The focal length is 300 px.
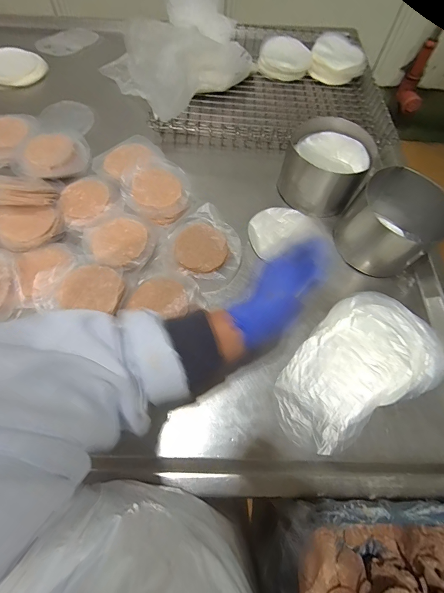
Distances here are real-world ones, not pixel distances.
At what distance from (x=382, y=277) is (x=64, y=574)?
0.543 meters

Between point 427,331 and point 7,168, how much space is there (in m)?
0.795

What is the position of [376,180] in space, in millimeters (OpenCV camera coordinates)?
(272, -204, 535)

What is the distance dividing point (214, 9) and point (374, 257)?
23.82 inches

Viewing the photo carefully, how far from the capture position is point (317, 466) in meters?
0.387

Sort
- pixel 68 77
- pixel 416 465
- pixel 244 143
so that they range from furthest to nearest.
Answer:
1. pixel 68 77
2. pixel 244 143
3. pixel 416 465

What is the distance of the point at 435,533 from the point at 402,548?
5.8cm

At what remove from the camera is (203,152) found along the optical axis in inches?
25.63

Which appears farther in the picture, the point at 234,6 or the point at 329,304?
the point at 234,6

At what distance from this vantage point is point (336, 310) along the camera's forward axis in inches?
18.45

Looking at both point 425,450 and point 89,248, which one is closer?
point 425,450

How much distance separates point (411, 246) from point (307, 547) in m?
0.492

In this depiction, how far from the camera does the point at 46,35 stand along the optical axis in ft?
2.698

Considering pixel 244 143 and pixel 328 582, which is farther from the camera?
pixel 244 143

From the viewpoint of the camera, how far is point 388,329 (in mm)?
456

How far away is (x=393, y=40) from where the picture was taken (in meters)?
1.673

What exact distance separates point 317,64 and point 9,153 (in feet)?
2.407

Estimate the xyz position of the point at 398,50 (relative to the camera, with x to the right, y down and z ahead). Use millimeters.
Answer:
(998, -1391, 1707)

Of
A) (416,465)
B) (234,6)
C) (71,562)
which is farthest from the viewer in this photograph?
(234,6)

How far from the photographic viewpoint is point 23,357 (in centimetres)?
20.1

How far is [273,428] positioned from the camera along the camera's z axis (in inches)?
16.32

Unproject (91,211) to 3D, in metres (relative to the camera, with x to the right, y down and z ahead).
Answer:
(-0.226, -0.147, 0.520)

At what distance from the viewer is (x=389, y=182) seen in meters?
0.523
